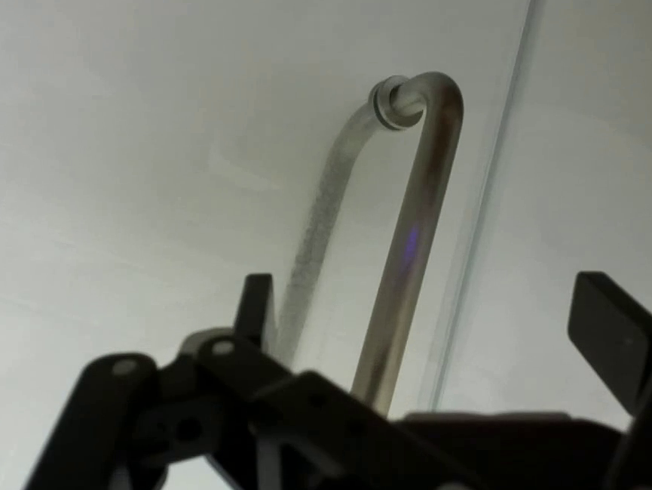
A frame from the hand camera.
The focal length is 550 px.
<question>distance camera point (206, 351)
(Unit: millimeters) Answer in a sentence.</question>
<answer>The z-distance from the camera to point (206, 351) is 115 millimeters.</answer>
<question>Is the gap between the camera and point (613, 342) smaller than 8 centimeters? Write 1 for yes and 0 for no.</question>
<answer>0</answer>
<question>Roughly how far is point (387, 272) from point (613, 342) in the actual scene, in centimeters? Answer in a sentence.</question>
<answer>From point (387, 272) to point (613, 342) it is 13.0 centimeters.</answer>
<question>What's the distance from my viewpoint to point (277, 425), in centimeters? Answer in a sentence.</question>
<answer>Along the camera's viewing axis, point (277, 425) is 9.1 centimeters out.</answer>
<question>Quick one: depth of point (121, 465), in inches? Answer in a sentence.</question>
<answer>From the lens, point (121, 465) is about 3.4 inches away.</answer>
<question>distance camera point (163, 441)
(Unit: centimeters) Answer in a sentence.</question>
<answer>The camera is separated from point (163, 441) by 11.4 centimeters.</answer>
